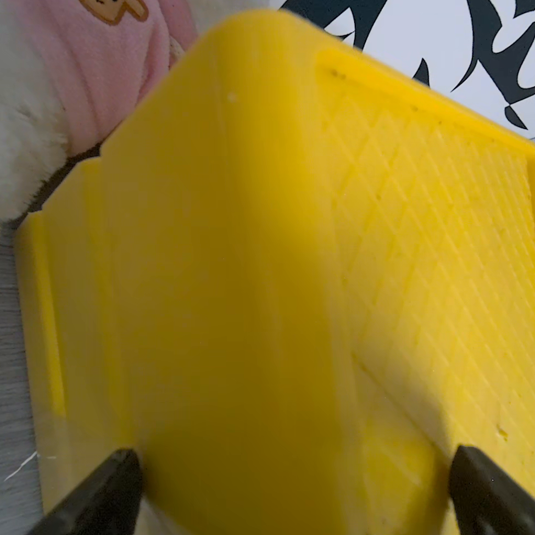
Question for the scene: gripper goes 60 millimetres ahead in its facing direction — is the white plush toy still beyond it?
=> Yes
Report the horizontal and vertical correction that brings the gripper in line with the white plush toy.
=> 116 millimetres left / 97 millimetres up
